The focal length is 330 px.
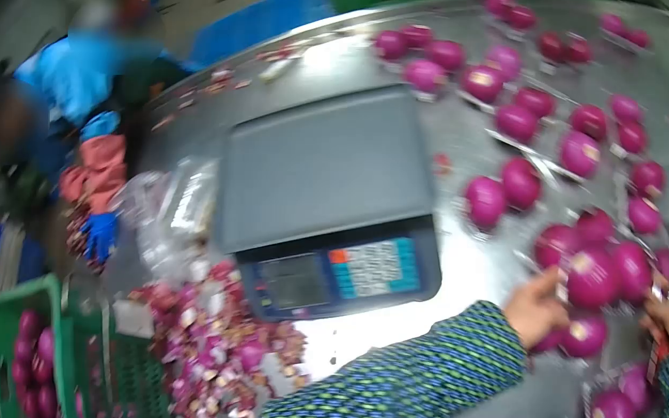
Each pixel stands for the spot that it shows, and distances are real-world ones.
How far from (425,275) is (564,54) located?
2.021 ft

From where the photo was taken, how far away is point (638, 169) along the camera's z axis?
40.4cm

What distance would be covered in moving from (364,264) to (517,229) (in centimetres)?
28.0

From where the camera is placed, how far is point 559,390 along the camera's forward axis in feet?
1.121

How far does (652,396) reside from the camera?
0.781ft

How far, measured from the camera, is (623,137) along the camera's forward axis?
0.452m

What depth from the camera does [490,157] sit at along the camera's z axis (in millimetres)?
565

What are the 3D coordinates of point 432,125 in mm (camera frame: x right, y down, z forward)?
(192, -172, 630)

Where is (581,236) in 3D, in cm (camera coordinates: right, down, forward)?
(35.5, 3.2, 37.7)

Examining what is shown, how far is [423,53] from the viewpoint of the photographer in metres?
0.673

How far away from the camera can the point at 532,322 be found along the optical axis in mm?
264

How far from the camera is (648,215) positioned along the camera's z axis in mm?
373

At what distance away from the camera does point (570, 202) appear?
46.5 centimetres

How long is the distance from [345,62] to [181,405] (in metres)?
0.830

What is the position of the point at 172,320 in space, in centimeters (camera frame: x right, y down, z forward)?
(-33.2, 20.3, 56.7)
